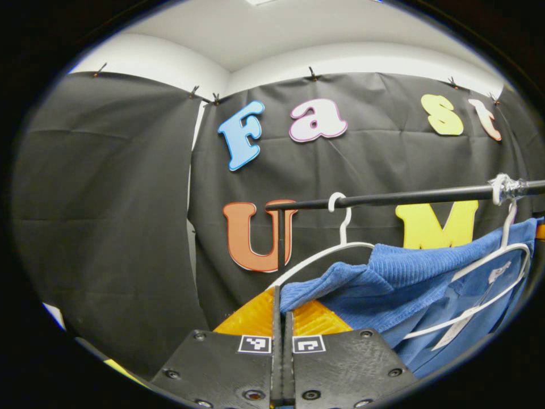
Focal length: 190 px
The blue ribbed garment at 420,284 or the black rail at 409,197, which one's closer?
blue ribbed garment

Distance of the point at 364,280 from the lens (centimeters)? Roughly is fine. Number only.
11

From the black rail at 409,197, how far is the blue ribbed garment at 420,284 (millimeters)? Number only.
115

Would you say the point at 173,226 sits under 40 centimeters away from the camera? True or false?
False

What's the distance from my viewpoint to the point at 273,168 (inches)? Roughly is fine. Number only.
25

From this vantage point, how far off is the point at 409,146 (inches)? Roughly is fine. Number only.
17

